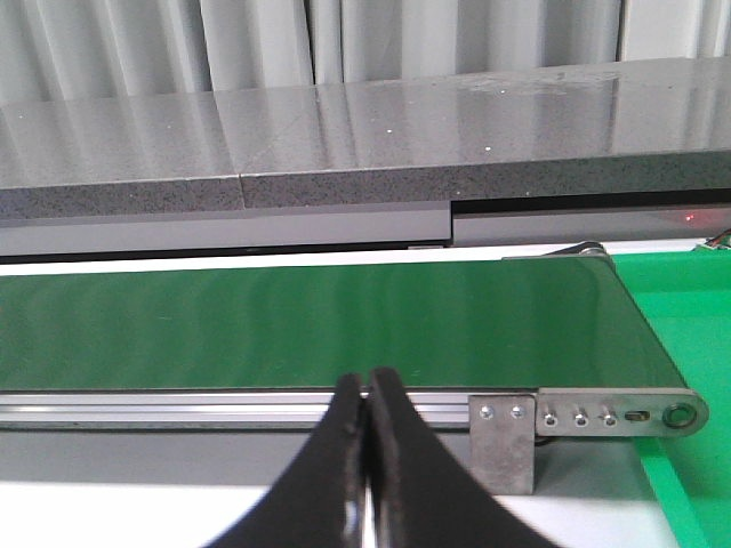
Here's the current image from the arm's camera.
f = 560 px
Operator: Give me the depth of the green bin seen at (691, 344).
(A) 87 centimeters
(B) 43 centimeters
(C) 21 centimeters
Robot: B
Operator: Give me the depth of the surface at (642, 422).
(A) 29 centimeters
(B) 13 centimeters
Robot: A
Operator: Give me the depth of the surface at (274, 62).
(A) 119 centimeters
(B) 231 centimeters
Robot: A
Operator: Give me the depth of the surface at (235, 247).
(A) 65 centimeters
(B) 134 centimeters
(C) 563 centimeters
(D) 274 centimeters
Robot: A
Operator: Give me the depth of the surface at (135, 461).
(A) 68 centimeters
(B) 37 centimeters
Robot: B
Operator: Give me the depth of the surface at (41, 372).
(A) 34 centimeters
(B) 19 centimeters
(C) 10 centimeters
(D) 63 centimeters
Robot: A
